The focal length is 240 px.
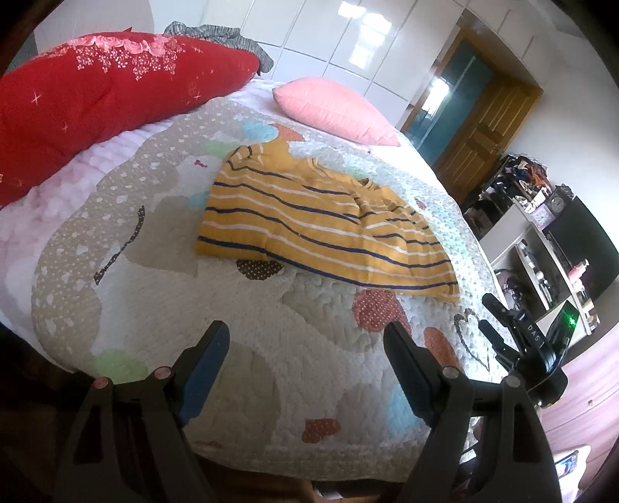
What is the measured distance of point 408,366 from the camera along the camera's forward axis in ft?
0.274

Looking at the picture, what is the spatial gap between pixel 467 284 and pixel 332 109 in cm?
56.4

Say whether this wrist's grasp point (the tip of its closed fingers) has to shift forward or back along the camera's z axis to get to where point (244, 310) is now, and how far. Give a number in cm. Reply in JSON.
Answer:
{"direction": "forward", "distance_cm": 8.2}

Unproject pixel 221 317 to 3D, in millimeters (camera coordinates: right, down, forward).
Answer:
(-76, 52, 199)

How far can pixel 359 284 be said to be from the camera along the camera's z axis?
28.1 centimetres

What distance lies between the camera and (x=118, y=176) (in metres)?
0.251

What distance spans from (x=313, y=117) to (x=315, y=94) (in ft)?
0.235

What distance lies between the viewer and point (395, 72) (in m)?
1.526

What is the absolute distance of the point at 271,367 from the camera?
0.190 m

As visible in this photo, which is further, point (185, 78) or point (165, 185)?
point (185, 78)

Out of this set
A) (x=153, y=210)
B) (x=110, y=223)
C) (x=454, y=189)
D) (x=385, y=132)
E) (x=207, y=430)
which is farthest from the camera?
(x=454, y=189)

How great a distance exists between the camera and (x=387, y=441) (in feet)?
0.579

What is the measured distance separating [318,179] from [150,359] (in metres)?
0.323

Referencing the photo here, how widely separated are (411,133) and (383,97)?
123.1 centimetres

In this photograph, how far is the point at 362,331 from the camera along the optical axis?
247 millimetres

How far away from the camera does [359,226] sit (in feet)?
0.993

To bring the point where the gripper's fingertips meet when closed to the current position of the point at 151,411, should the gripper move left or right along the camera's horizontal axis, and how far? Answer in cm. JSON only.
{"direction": "left", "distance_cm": 4.8}

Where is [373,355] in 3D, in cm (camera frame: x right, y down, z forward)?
(7.0, 10.2, 23.1)

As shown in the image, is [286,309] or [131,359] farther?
[286,309]

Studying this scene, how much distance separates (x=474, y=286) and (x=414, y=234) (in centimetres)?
21.6

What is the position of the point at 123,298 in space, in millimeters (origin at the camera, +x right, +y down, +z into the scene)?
(-167, 36, 167)

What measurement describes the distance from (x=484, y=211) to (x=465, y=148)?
1.050 m

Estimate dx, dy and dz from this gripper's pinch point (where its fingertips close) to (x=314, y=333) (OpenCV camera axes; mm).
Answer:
(8, 38, 94)

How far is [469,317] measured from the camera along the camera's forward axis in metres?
0.342

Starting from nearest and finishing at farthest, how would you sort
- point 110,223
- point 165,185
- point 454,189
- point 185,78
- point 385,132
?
point 110,223, point 165,185, point 185,78, point 385,132, point 454,189

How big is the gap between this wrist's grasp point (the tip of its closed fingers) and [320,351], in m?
0.101

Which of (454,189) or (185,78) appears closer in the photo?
(185,78)
